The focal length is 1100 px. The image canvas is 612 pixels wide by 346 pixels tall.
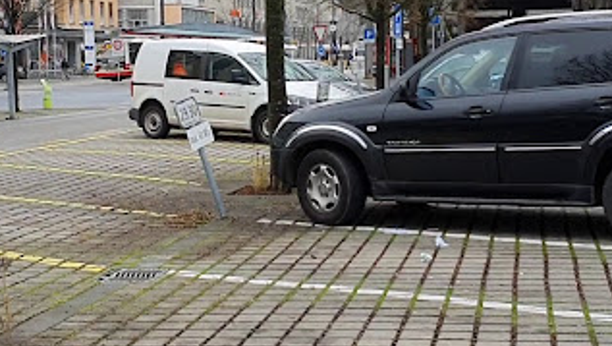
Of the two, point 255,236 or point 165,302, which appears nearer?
point 165,302

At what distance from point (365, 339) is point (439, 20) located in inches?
1177

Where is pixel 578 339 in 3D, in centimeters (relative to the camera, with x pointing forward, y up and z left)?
(585, -89, -146)

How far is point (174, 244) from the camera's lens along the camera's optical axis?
9.18m

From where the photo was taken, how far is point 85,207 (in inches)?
452

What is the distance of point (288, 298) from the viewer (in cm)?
703

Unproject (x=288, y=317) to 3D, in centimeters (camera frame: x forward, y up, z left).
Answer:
(652, -85, 10)

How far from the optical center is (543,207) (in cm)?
974

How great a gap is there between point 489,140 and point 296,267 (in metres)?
2.12

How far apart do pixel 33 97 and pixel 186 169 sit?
31792 millimetres

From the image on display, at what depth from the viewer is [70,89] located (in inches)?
2163

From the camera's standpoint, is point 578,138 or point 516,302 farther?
point 578,138

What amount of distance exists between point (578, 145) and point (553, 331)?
2983mm

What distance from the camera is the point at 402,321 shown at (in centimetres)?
635

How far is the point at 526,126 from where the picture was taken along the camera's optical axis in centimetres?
891

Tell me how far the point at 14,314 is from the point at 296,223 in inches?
150

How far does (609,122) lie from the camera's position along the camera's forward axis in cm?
858

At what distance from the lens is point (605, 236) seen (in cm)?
902

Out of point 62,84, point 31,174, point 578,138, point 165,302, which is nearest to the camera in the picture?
point 165,302

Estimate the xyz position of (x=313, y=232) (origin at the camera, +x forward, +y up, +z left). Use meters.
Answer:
(9.60, -0.52, -0.07)

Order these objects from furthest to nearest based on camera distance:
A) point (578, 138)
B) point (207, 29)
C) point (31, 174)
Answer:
1. point (207, 29)
2. point (31, 174)
3. point (578, 138)

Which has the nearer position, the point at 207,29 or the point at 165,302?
the point at 165,302

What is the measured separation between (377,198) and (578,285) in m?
2.93
